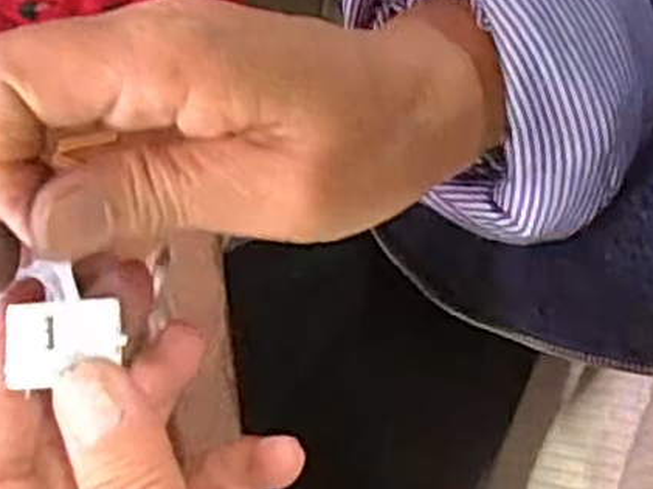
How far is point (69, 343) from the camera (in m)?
0.216
